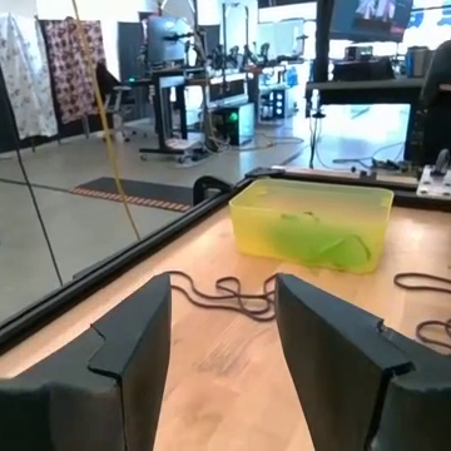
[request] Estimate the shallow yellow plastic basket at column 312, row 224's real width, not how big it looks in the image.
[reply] Probably around 173 mm.
